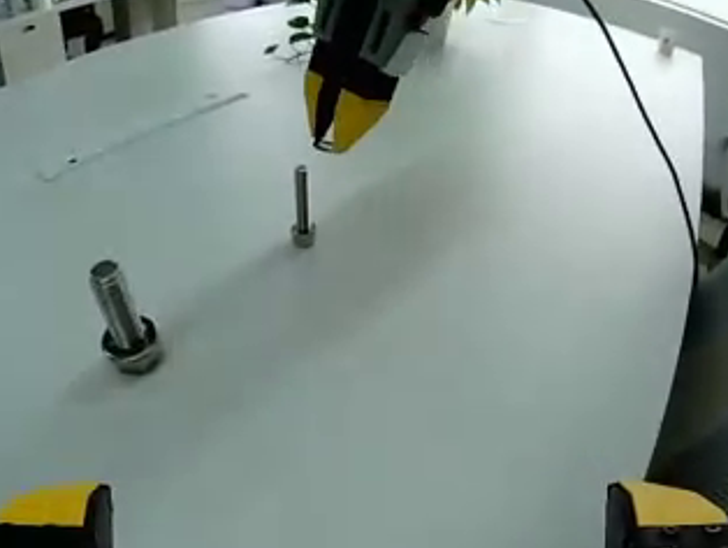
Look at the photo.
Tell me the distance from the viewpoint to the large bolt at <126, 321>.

approx. 237mm

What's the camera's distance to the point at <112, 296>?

approx. 225mm

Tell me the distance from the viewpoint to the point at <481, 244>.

approx. 363mm

